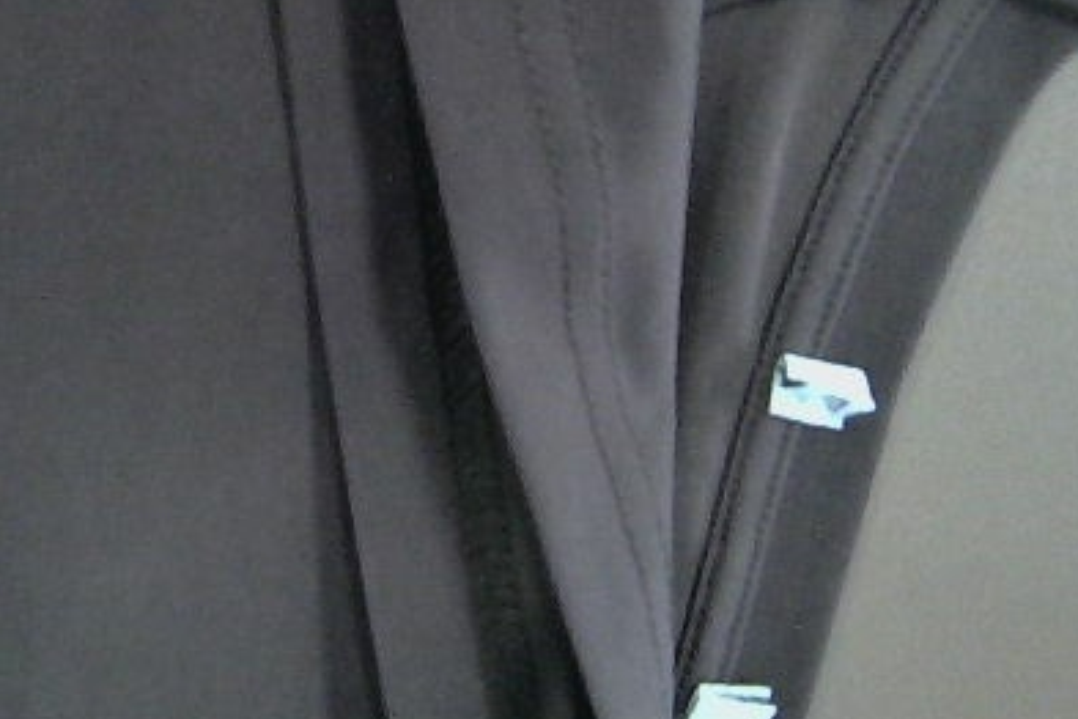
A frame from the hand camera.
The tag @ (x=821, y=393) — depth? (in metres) ~0.178 metres
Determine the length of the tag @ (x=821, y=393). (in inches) ~0.6 inches
